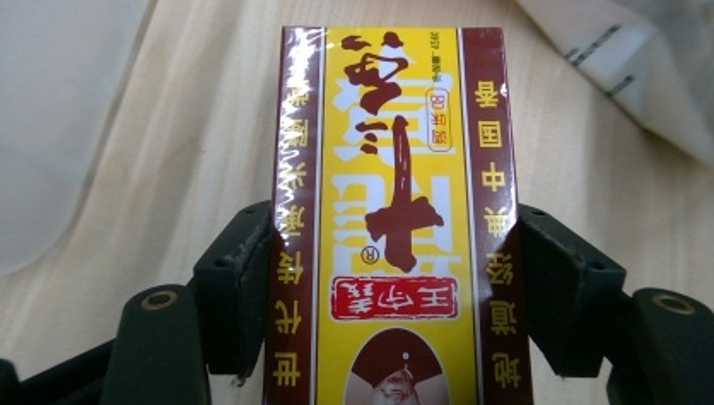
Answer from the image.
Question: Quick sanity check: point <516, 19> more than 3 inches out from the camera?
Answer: Yes.

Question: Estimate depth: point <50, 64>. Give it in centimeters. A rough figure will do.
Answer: 12 centimeters.

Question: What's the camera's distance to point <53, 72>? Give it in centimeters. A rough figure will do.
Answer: 12 centimeters.

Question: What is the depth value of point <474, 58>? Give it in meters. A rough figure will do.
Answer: 0.09 meters.

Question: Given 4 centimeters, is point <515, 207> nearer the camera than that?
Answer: No.

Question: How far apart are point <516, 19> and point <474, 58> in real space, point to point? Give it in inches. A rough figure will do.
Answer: 2 inches.

